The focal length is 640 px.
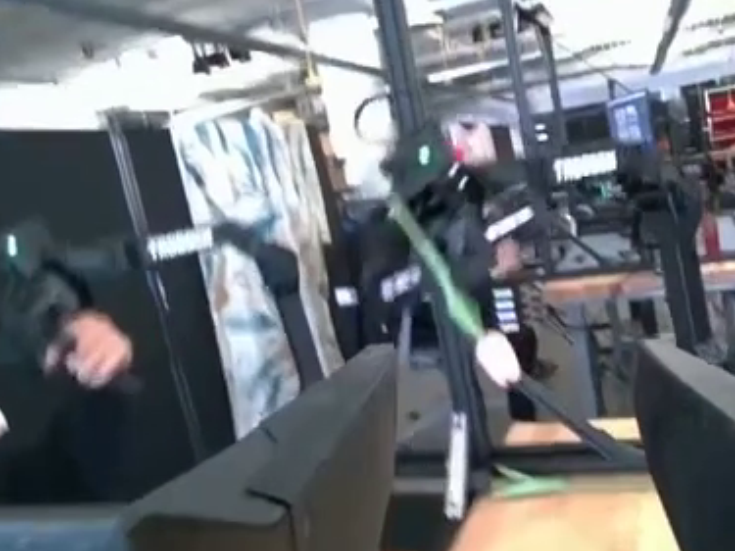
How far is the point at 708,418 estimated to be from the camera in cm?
7.7

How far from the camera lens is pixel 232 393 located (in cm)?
319.0

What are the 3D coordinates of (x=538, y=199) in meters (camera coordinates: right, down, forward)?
(0.173, -0.077, 0.620)

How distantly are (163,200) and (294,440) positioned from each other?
3.043 meters

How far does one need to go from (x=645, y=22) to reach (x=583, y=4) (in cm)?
48.5

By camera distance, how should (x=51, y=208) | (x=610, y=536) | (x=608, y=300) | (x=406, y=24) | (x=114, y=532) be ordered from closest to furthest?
(x=114, y=532) → (x=610, y=536) → (x=406, y=24) → (x=608, y=300) → (x=51, y=208)

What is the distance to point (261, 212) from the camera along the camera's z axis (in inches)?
133.52

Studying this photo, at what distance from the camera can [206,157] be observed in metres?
3.153

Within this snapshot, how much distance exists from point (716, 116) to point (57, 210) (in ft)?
14.466

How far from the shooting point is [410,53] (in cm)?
89.9

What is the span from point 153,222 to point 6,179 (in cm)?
67.0

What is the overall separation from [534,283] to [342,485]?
224.9cm

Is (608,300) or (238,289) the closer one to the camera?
(608,300)

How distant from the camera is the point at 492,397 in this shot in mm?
1026

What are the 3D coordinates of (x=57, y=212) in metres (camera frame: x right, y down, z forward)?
(-1.117, -0.233, 2.473)

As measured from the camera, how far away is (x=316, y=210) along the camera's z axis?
3.747m

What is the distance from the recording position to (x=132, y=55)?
5350 millimetres

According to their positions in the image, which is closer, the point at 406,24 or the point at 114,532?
the point at 114,532

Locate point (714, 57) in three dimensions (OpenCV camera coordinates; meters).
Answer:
(2.628, -1.653, 4.426)

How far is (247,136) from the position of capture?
335.5 centimetres

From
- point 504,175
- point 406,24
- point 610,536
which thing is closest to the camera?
point 504,175

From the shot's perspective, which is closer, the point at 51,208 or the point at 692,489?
the point at 692,489

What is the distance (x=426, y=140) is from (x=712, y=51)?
4.813m
